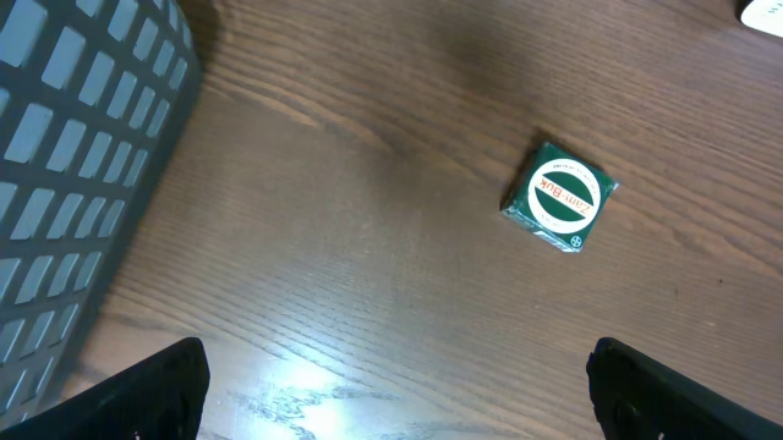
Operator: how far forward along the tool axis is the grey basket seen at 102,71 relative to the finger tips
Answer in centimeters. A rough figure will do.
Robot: 14 centimeters forward.
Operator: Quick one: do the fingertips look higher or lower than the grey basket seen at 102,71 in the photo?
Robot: In the photo, the fingertips appear lower than the grey basket seen at 102,71.
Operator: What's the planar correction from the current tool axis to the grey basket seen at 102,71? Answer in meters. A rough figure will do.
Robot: It's 0.14 meters to the left and 0.05 meters up.
